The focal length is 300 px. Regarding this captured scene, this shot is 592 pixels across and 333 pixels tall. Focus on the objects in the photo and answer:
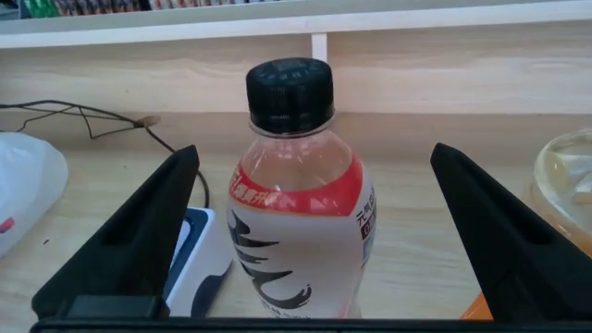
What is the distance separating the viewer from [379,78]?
42.0 centimetres

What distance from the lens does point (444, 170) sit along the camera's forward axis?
0.11 meters

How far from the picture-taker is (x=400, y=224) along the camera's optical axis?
0.945 ft

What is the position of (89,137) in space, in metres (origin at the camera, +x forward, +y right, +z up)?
(0.500, -0.342, 0.047)

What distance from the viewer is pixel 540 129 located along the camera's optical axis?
15.24 inches

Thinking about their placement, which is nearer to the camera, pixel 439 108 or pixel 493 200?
pixel 493 200

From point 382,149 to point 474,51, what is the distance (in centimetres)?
16.7

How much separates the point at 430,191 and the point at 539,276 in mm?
267

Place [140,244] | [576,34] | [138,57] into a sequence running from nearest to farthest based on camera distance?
[140,244] → [576,34] → [138,57]

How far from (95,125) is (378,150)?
0.49 meters

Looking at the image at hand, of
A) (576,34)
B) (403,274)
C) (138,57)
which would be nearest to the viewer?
(403,274)

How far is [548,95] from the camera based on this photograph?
389mm

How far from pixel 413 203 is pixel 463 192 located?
22.0cm

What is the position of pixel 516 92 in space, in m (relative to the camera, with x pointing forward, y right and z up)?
(0.394, 0.294, 0.097)

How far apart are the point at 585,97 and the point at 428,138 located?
0.20m

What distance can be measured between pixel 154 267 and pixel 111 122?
542 millimetres

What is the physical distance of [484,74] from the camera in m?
0.39

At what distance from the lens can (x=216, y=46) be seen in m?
0.45

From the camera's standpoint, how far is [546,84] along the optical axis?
38.0 centimetres

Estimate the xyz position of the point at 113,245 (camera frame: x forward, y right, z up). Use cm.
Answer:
(7.5, -4.6, -2.0)

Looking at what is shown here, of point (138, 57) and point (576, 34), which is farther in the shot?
point (138, 57)

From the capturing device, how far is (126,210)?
84 millimetres
